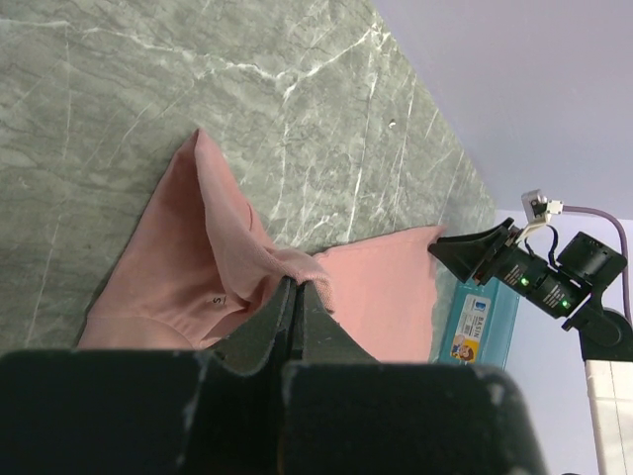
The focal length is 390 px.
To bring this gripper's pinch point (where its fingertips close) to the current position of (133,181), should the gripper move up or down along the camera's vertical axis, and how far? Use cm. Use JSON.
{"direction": "up", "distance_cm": 5.4}

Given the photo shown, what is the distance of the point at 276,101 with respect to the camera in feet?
1.068

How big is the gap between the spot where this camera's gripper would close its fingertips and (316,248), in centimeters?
24.9

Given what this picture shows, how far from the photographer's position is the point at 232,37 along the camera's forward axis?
0.282 m

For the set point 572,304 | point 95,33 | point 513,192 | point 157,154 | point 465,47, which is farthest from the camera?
point 513,192

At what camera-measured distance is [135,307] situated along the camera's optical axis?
9.90 inches

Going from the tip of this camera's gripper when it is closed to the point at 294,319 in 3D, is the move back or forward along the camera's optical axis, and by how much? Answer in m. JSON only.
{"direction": "back", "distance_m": 0.045}

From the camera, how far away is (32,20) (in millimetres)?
189

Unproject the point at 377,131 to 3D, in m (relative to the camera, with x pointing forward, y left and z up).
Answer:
(0.460, -0.074, 0.130)

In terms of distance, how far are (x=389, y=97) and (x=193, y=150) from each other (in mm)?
291

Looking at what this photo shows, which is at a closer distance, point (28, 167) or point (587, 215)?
point (28, 167)

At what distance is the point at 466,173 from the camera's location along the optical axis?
2.425ft

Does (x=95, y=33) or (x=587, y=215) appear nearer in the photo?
(x=95, y=33)

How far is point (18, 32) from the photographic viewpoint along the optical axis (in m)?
0.186

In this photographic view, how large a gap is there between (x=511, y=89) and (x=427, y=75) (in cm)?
11.0

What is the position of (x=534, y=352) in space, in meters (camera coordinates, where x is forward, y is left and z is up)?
(0.870, -0.498, -0.256)

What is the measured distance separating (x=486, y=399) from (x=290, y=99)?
1.107 feet

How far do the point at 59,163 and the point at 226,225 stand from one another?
0.095 meters

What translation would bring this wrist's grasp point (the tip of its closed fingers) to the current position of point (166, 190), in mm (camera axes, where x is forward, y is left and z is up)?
(108, 93, 51)

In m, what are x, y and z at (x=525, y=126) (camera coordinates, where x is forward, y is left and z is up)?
(0.580, -0.318, 0.172)

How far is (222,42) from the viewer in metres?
0.276

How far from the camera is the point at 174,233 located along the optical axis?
0.266 metres

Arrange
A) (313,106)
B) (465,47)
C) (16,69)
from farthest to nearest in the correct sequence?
(465,47), (313,106), (16,69)

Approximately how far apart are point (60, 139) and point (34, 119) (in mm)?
14

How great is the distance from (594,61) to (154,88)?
18.09 inches

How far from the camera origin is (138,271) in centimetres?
25.0
